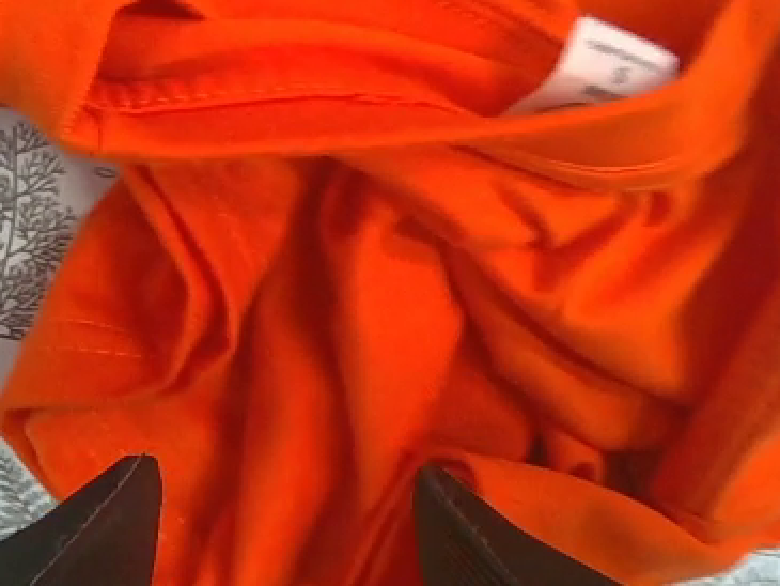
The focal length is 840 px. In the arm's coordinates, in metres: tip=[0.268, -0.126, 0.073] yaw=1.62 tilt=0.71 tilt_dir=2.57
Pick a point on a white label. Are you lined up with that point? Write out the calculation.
White label: at (610, 63)
Going straight down, the gripper lands at: (181, 393)
Error right in the picture ≈ 0.061 m
Error up in the picture ≈ 0.071 m
Picture right, in the arm's axes = (cos(yaw), sin(yaw)) = (cos(1.62), sin(1.62)) = (-0.049, 0.999)
Picture up, in the arm's axes = (-sin(yaw), cos(yaw)) = (-0.999, -0.049)
Move = error right × picture right + error up × picture up = 0.061 × (-0.049, 0.999) + 0.071 × (-0.999, -0.049) = (-0.074, 0.057) m
New position = tip + move = (0.268, -0.126) + (-0.074, 0.057) = (0.194, -0.069) m
Distance to move = √((-0.074)² + 0.057²) = 0.093 m
Lined up (within 0.02 m)? 0.093 ≥ 0.02, so no
